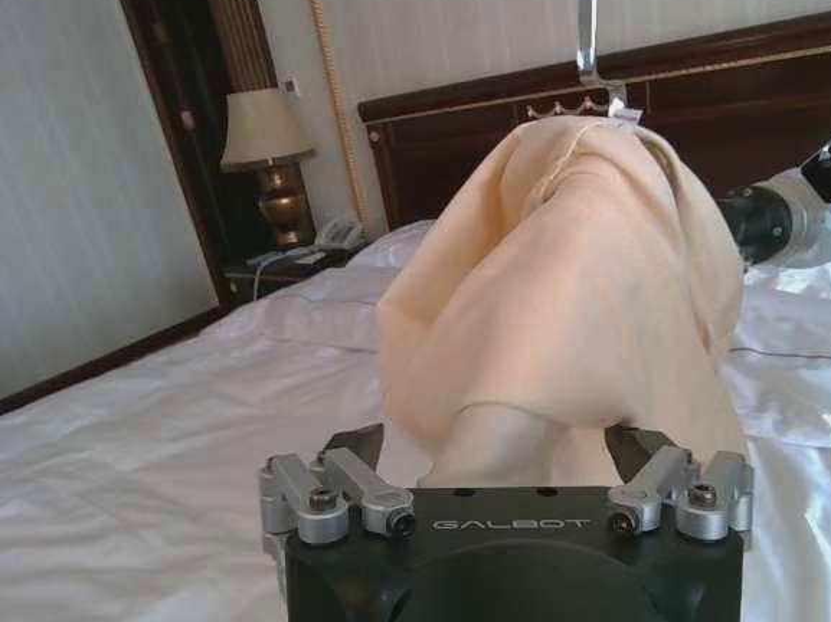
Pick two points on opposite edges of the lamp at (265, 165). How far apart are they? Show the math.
True size ≈ 56.7 cm
Endpoints: (262, 213), (272, 88)
Size in the image = √((272 − 262)² + (213 − 88)²) = 125 px
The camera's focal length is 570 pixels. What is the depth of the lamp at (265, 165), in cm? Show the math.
Depth = focal length × true size ÷ size in the image = 570 × 56.7 ÷ 125 = 258.6 cm
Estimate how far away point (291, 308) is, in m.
1.665
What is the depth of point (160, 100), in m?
3.390
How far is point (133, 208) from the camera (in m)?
3.394
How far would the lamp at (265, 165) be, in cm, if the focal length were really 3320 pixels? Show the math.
Depth = focal length × true size ÷ size in the image = 3320 × 56.7 ÷ 125 = 1506.0 cm
